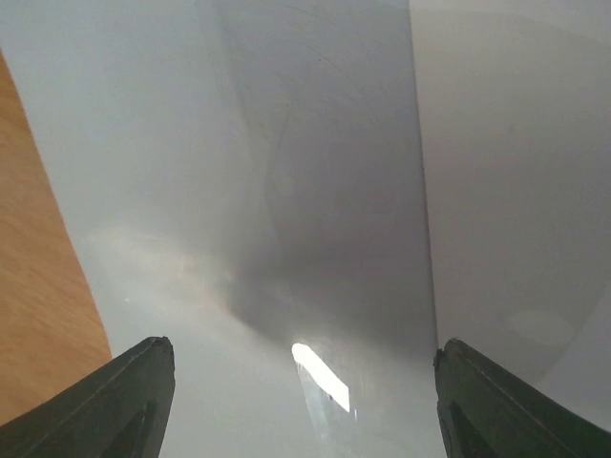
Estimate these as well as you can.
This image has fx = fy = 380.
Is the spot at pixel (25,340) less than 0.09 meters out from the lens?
no
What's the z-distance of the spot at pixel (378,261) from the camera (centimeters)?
~11.0 centimeters
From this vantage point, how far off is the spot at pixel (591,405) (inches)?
~4.1 inches
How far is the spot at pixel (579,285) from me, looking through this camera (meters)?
~0.100 meters
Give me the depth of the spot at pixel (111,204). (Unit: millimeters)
~126 millimeters
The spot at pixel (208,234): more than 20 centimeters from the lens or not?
no
